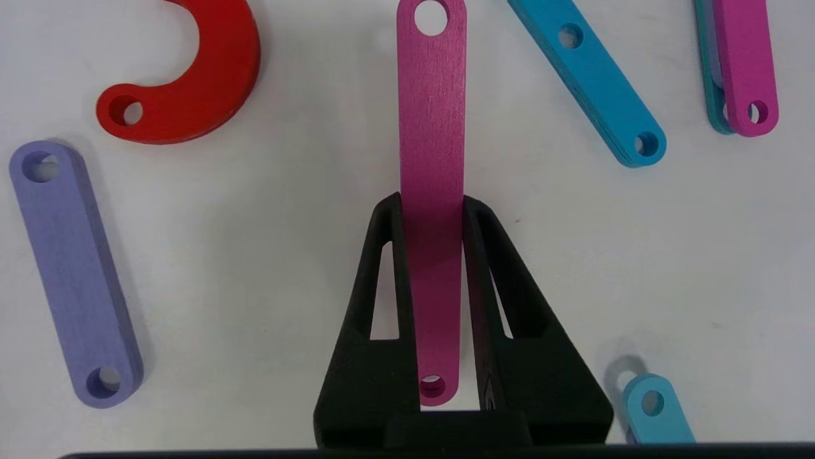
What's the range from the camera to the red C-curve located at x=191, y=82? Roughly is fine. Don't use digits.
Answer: thirteen centimetres
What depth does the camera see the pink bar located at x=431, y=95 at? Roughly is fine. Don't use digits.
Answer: eleven centimetres
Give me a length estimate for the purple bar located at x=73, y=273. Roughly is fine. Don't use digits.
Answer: nine centimetres
